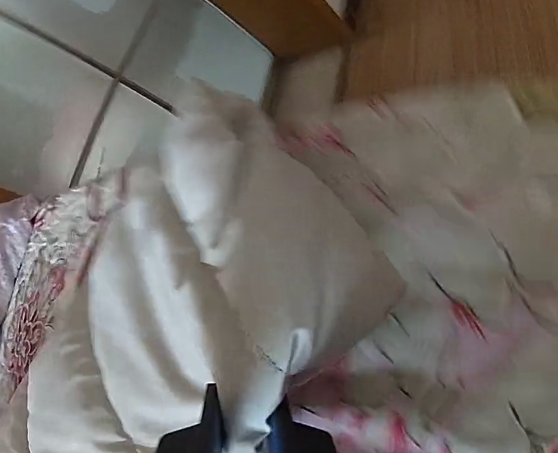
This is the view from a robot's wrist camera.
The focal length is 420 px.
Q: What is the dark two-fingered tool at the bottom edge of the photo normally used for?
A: Gripping and picking things up
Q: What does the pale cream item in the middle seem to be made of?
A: Soft fabric
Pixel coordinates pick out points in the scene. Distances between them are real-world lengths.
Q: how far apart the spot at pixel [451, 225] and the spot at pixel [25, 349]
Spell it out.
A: thirty-nine centimetres
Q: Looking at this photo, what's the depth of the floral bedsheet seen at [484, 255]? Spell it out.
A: thirteen centimetres
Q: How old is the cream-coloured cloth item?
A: Can't tell from the photo
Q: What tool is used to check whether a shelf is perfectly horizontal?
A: A spirit level
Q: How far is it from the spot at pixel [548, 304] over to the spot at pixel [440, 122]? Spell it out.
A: eight centimetres
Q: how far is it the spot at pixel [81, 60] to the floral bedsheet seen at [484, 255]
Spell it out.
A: one hundred thirteen centimetres
